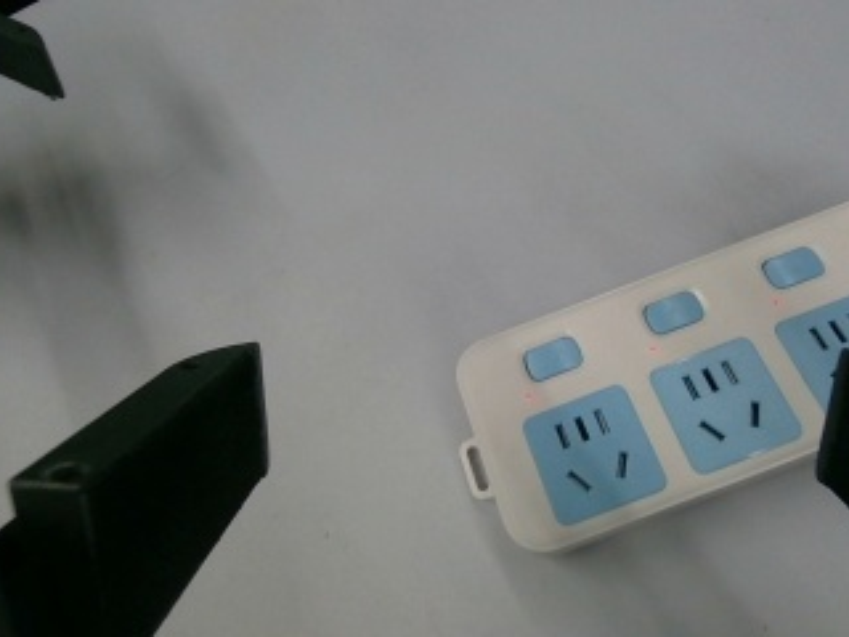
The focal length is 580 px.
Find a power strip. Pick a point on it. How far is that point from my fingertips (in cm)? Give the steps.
Where the fingertips would meet: pixel (527, 352), depth ~ 11.2 cm
Power strip: pixel (646, 399), depth ~ 17.7 cm
Ahead = object depth - fingertip depth = 17.7 - 11.2 = 6.5 cm
Right of the fingertips ~ 4.1 cm
Down from the fingertips ~ 1.8 cm
Distance = sqrt(ahead**2 + right**2 + down**2) = sqrt(6.5**2 + 4.1**2 + 1.8**2) = 7.9 cm
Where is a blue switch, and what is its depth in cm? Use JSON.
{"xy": [794, 269], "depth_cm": 18.6}
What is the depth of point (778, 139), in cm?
24.1
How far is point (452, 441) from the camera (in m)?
0.212
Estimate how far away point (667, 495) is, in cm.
16.5
